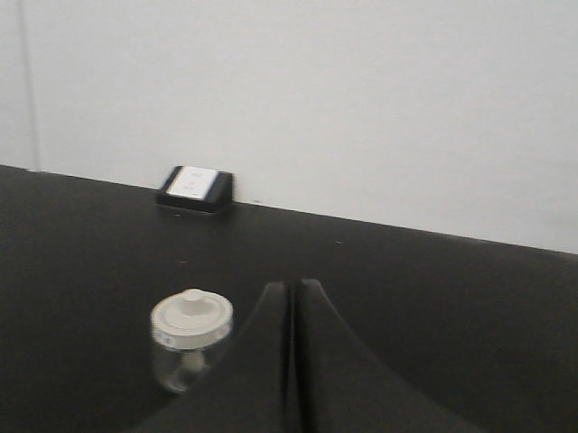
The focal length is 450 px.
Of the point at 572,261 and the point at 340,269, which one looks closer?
the point at 340,269

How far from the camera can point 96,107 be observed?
1085mm

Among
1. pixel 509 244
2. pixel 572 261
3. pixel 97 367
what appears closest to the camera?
pixel 97 367

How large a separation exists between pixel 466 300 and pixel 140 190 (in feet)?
2.50

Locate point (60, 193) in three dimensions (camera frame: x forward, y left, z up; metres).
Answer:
(1.037, 0.524, 0.019)

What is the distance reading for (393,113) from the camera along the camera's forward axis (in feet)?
2.81

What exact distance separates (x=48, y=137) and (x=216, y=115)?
49.4cm

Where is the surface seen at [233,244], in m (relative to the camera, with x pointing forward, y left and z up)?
(0.811, 0.099, -0.079)

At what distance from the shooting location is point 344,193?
942 mm

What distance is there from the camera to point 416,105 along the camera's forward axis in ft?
2.76

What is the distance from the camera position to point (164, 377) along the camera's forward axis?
466 millimetres

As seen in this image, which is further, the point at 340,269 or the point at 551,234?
the point at 551,234

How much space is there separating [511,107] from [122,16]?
2.683ft

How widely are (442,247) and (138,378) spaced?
0.57 m

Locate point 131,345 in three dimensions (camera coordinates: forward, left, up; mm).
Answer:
(543, 189, -175)

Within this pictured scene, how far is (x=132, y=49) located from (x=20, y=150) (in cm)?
46.9

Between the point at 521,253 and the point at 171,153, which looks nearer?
the point at 521,253

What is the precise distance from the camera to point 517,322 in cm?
62.2

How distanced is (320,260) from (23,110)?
904 mm

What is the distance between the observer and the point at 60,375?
0.49 metres

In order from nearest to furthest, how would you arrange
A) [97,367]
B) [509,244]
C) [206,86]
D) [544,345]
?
[97,367], [544,345], [509,244], [206,86]

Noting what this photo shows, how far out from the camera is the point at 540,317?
2.079 ft

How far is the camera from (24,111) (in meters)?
1.16
